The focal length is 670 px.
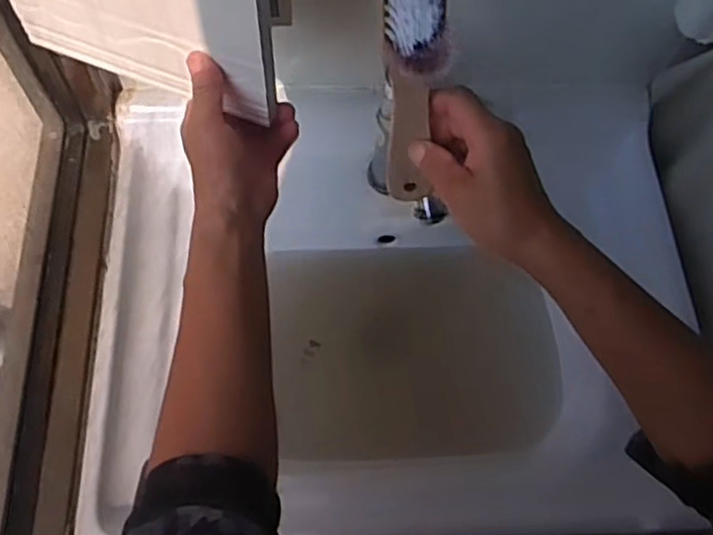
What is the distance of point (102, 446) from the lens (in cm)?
61.7

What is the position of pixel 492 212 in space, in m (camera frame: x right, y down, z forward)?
(0.085, -0.035, 0.424)

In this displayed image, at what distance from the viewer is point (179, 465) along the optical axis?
15.01 inches

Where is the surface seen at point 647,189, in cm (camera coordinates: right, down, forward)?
(32.9, -8.8, 76.2)

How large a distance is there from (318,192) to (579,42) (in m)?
0.330

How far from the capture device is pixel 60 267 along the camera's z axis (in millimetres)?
660

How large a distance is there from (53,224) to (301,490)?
1.173 feet

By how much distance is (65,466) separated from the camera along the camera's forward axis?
1.959 feet

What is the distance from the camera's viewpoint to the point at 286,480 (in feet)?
2.028

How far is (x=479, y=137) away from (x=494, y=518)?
39.1 cm

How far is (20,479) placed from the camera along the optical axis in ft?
1.883

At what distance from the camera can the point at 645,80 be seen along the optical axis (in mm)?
729

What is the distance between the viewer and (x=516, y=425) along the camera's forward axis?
0.817 m

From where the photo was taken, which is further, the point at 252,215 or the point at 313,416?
the point at 313,416

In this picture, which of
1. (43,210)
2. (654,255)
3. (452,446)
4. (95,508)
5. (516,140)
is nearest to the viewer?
(516,140)

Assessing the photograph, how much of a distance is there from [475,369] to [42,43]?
0.593 metres

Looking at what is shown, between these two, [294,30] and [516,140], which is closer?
[516,140]

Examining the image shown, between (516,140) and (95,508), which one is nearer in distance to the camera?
(516,140)

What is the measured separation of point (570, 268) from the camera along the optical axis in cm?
41.6

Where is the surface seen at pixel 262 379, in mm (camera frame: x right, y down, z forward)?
(-61, 73, 436)

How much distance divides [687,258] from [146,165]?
1.946 ft

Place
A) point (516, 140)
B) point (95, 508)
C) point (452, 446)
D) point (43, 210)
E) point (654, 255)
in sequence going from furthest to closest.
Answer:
point (452, 446) → point (654, 255) → point (43, 210) → point (95, 508) → point (516, 140)

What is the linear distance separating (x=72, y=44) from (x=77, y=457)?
35.4 cm
